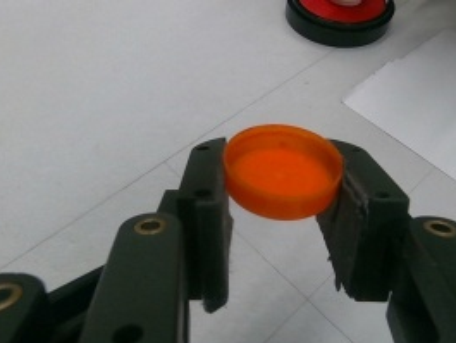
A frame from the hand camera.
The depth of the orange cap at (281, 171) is 10.1 cm.
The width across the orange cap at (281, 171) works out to 3.1 cm.
